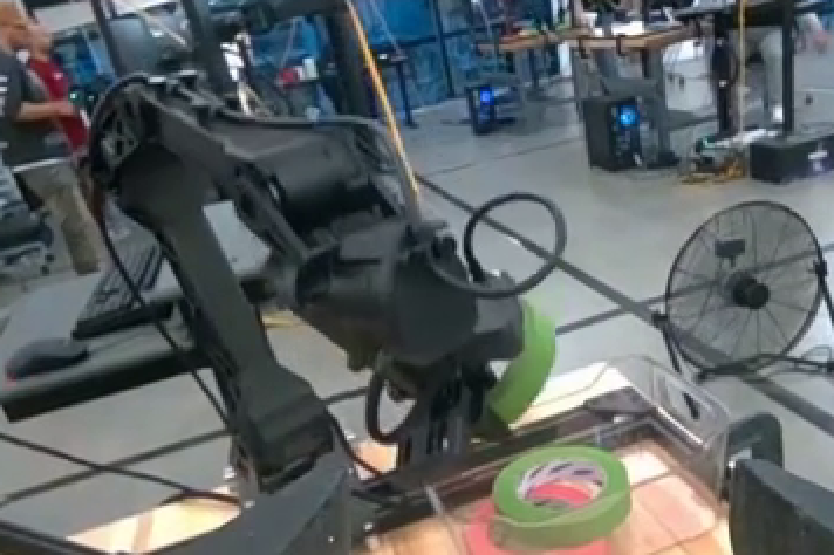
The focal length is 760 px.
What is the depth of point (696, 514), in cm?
67.6
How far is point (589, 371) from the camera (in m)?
0.958
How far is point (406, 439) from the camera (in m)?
0.518
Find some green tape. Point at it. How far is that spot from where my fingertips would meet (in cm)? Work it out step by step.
Where the fingertips would meet: at (547, 493), depth ≈ 10.9 cm
Green tape: at (551, 525), depth ≈ 62.3 cm
Forward = object depth − fingertip depth = 62.3 − 10.9 = 51.4 cm
Right of the fingertips ≈ 5.4 cm
Down from the fingertips ≈ 11.4 cm
Total distance = √(forward² + right² + down²) = √(51.4² + 5.4² + 11.4²) = 52.9 cm
